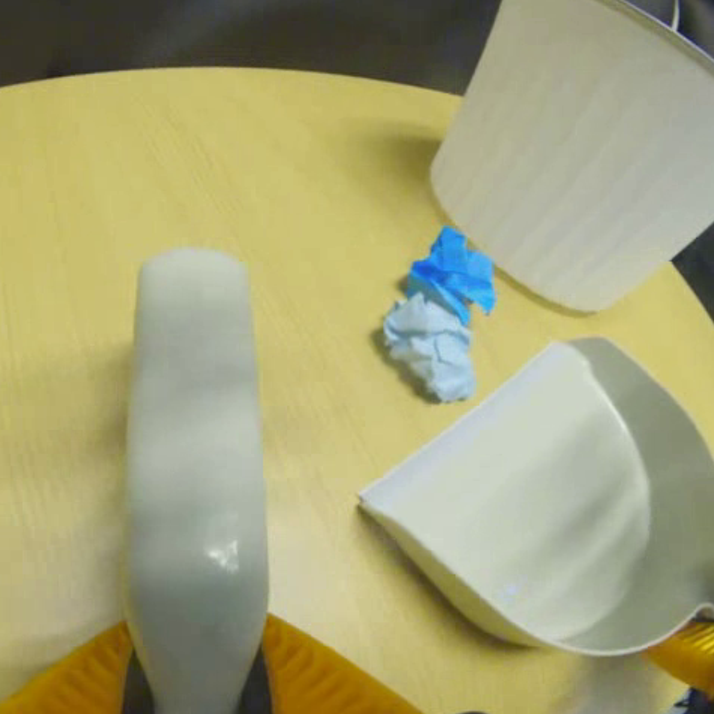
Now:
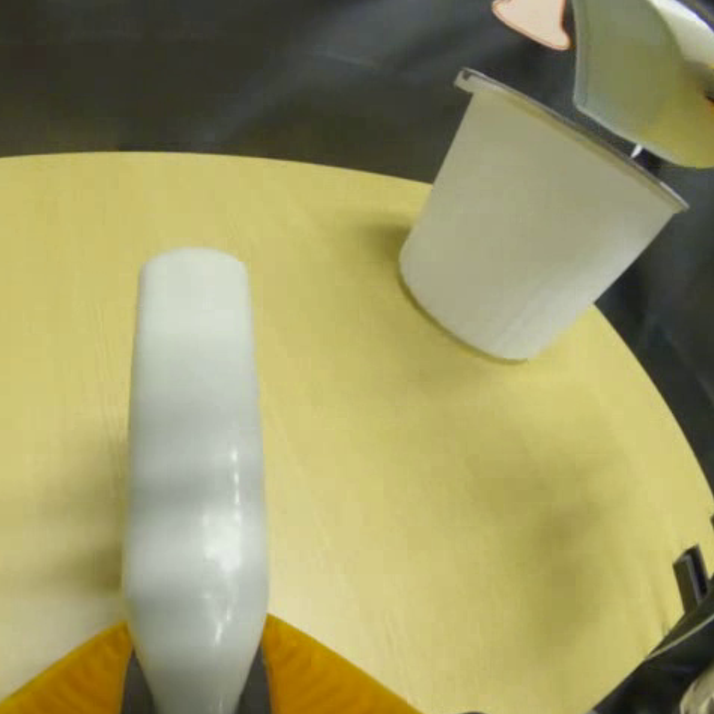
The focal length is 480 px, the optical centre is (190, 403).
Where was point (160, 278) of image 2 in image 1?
moved
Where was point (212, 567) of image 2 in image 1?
moved
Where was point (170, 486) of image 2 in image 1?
moved
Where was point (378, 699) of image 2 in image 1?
on the gripper
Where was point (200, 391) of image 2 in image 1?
moved
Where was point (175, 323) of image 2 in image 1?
moved
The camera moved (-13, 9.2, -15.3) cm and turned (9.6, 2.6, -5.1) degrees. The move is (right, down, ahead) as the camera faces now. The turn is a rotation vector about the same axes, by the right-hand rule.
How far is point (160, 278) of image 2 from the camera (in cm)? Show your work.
Match in image 1: it moved, so can't triangulate
Depth by eye ≈ 14.7 cm
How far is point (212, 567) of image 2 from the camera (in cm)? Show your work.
Match in image 1: it moved, so can't triangulate
Depth by eye ≈ 11.0 cm
